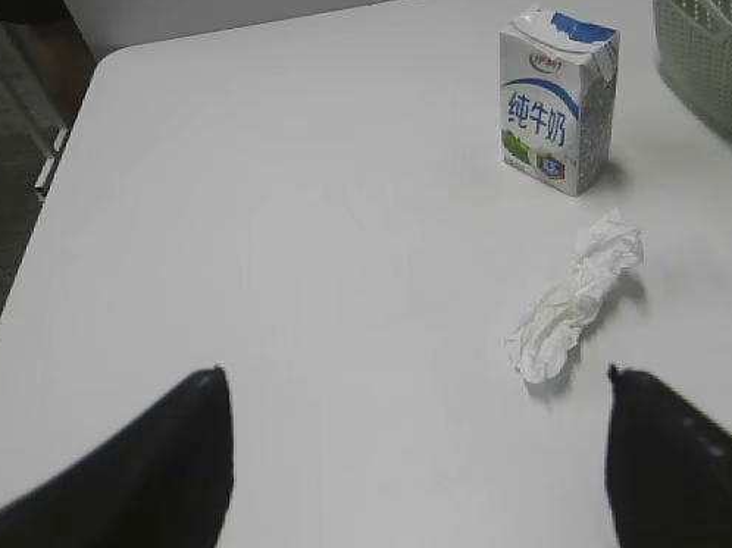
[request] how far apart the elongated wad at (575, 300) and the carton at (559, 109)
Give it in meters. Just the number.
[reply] 0.116
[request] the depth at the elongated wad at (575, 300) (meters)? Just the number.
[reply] 0.388
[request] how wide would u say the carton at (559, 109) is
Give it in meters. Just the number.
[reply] 0.069
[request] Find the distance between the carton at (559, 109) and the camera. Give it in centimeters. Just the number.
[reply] 42.7
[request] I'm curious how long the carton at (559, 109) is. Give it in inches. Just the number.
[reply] 4.3
